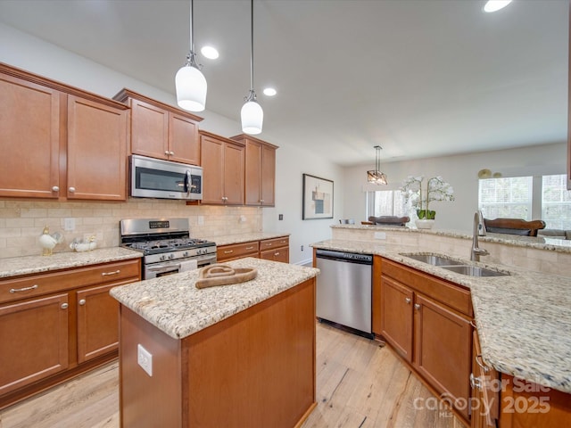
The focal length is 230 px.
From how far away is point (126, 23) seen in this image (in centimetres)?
176

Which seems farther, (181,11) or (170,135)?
(170,135)

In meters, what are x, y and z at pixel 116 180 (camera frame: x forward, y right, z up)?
(2.11, -1.54, 0.30)

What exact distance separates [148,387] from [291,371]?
71 centimetres

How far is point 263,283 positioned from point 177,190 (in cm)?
182

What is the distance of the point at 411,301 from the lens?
1.82 m

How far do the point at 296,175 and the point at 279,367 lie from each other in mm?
4259

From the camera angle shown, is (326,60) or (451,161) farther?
(451,161)

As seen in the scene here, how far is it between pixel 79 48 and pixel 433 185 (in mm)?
3612

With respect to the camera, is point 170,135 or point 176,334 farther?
point 170,135

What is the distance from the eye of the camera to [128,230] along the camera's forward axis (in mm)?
2430

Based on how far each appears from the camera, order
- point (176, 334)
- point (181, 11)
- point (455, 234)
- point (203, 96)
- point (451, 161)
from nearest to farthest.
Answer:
point (176, 334) < point (203, 96) < point (181, 11) < point (455, 234) < point (451, 161)

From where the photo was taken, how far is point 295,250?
5.08 metres

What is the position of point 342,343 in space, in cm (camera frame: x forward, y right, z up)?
(229, 56, -128)

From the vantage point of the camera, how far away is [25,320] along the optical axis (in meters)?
1.53

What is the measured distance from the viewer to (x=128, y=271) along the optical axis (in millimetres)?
1969

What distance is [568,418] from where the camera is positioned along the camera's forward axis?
0.58 m

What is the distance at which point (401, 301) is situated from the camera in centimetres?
193

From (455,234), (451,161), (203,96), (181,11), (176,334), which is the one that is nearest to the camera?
(176,334)

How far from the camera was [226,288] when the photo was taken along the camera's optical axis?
1.13m

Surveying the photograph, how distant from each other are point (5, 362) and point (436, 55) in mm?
3965

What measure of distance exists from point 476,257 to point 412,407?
1.17 metres

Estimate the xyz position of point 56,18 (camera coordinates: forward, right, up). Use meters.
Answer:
(1.73, -1.71, 1.46)
